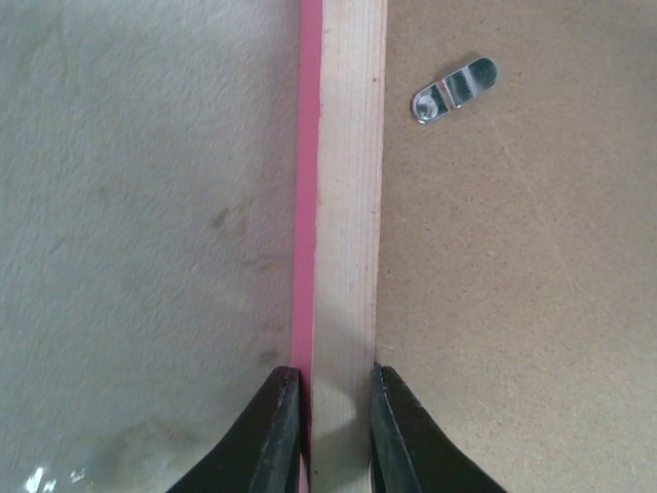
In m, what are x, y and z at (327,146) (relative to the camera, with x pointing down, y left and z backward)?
(-0.021, 0.000, -0.082)

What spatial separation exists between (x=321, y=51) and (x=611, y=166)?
9.8 cm

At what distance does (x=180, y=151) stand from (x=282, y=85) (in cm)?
2.9

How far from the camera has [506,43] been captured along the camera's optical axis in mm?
107

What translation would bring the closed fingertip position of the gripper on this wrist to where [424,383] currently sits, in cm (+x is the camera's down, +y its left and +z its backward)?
(0.3, -2.5, -1.4)

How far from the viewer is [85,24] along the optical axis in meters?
0.083

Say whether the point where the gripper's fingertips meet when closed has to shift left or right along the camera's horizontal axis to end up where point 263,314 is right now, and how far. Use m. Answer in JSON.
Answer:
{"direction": "left", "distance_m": 0.018}

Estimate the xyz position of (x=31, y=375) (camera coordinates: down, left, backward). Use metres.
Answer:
(0.027, 0.064, -0.085)

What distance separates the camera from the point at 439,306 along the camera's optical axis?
108 mm

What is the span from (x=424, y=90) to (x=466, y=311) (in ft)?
0.195

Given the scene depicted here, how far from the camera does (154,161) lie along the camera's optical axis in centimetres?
8.9

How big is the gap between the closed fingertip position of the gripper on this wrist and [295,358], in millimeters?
12

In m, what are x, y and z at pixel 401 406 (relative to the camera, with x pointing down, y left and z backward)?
(0.028, -0.013, -0.070)

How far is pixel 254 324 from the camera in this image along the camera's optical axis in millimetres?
99

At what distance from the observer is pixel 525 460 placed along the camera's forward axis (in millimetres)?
121

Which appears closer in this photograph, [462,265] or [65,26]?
[65,26]

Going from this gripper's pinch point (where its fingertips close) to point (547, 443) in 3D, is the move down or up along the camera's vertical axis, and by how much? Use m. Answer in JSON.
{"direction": "down", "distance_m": 0.026}

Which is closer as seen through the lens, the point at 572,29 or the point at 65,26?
the point at 65,26

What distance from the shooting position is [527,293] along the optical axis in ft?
0.381

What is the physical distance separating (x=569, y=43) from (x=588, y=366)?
9.7 centimetres

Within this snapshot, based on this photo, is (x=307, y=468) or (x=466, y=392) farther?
(x=466, y=392)

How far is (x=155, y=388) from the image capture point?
0.305ft

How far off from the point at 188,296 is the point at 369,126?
5.6 cm

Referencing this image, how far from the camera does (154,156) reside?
89 millimetres

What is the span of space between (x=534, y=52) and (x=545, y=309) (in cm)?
7.3
